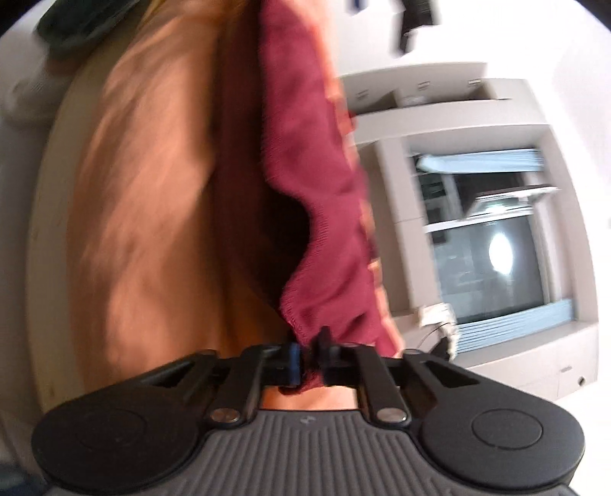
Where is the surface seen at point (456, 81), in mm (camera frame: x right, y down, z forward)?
(1381, -1757, 1975)

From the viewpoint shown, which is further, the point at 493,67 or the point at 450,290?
the point at 450,290

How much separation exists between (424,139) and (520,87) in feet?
4.45

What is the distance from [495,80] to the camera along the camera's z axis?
186.5 cm

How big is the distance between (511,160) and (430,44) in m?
1.44

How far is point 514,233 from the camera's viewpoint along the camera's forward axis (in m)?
2.52

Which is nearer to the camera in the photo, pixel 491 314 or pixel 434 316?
pixel 434 316

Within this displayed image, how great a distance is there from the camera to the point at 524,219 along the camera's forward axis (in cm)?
247.1

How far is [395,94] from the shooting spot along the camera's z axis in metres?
2.18

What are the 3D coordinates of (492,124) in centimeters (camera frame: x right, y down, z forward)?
(159.1, -125.1, 187.0)

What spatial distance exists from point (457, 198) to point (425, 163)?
2.138ft

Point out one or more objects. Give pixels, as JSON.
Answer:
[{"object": "dark red garment", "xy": [305, 152]}, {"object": "orange sheet", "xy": [152, 190]}]

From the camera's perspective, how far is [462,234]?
2682 mm

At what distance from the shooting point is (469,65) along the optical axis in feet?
5.73

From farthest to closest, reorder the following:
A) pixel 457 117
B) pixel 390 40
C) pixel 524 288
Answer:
pixel 524 288 > pixel 457 117 > pixel 390 40

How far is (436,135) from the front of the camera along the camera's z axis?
205.8cm

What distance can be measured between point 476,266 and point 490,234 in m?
0.39

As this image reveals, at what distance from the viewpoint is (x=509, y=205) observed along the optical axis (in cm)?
222.5
